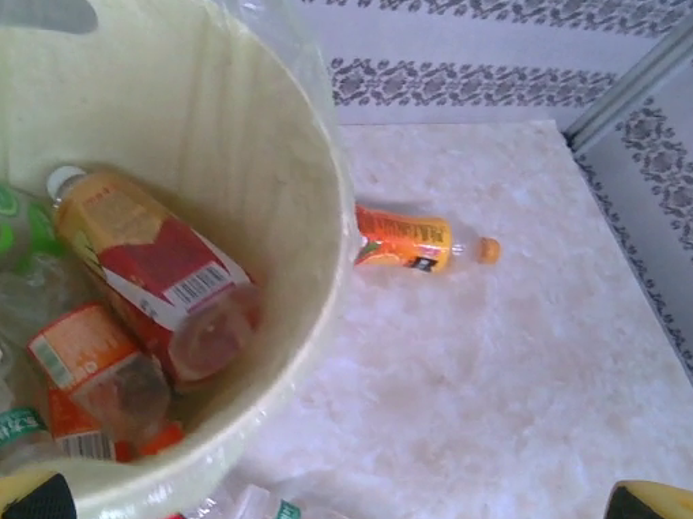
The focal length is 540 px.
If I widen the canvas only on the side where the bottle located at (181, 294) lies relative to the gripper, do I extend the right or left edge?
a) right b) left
b)
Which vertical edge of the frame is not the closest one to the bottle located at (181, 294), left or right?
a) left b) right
b)
